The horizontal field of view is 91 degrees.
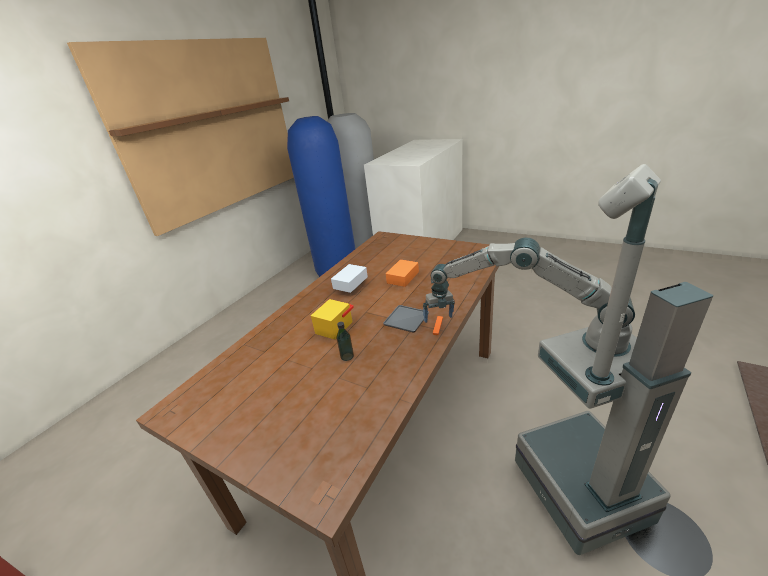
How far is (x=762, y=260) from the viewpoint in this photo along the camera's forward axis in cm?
348.1

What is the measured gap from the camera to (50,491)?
7.248 ft

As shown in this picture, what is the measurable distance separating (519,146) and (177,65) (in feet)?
10.708

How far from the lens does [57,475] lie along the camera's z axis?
229.9cm

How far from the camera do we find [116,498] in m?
2.126

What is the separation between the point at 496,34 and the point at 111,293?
410.4 cm

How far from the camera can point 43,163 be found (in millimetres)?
2371

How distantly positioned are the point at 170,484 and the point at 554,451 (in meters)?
2.110

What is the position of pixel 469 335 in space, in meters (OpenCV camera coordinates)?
(0.685, 0.380, 3.012)

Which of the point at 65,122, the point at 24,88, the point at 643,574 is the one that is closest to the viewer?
the point at 643,574

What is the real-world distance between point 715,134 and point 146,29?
15.247 ft

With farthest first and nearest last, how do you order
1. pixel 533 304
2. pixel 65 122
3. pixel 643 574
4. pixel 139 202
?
1. pixel 533 304
2. pixel 139 202
3. pixel 65 122
4. pixel 643 574

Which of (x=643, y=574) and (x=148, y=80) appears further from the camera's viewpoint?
(x=148, y=80)

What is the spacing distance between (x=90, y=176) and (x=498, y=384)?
314.3cm

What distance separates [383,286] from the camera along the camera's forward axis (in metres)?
2.125

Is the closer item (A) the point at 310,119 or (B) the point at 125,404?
(B) the point at 125,404

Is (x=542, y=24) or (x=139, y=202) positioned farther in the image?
(x=542, y=24)

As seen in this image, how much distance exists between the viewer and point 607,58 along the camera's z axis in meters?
3.339

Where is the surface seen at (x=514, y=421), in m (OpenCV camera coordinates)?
(0.791, 0.809, 2.280)

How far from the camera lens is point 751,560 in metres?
1.575

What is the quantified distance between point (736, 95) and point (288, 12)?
4.100 m

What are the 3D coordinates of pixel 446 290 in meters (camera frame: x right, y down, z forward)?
(0.268, 0.011, 1.614)

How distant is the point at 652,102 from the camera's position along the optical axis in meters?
3.338
